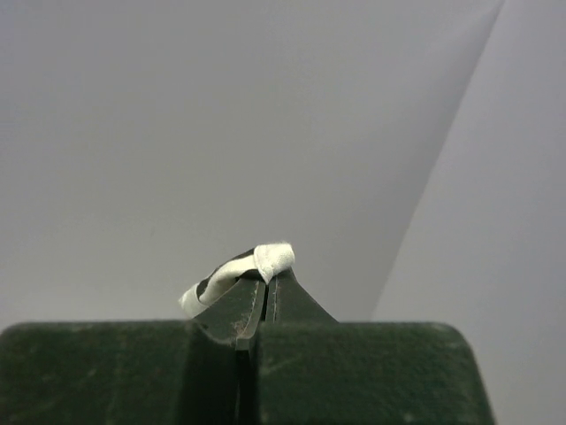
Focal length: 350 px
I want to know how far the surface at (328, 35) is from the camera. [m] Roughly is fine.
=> Estimated at 0.61 m.
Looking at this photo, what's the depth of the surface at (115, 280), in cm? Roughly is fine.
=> It's about 76 cm away.
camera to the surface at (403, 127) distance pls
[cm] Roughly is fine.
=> The surface at (403, 127) sits about 68 cm away.
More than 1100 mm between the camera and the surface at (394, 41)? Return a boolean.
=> false
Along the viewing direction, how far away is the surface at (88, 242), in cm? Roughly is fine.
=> Around 73 cm.
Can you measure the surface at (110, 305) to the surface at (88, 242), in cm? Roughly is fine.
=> About 16 cm apart.
